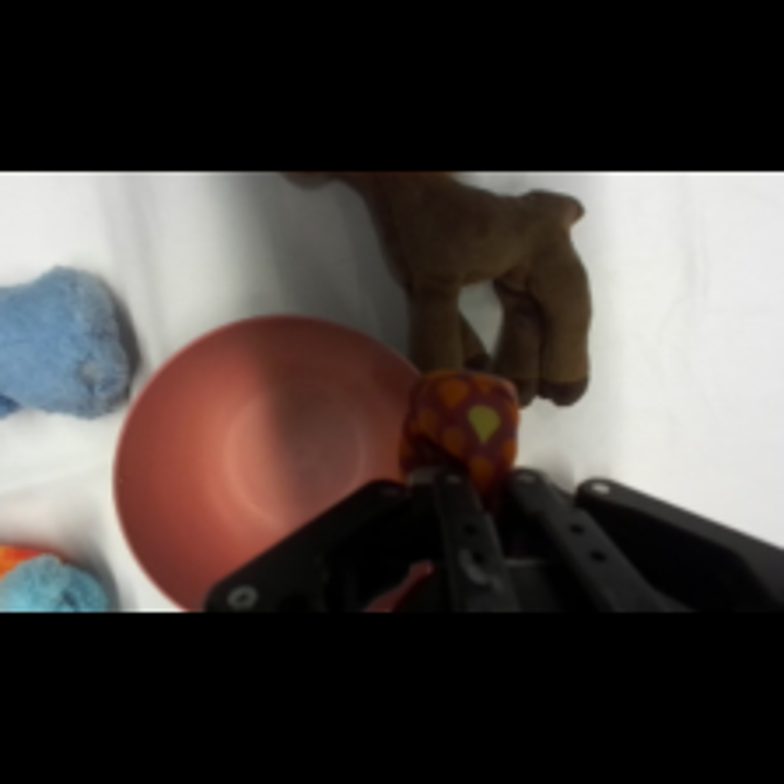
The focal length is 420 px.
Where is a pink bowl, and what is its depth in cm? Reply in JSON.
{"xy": [257, 428], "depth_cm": 26.8}
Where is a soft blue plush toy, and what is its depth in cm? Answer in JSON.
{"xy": [61, 348], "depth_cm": 20.9}
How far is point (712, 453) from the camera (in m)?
0.307
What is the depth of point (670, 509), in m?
0.104
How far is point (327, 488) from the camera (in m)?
0.279
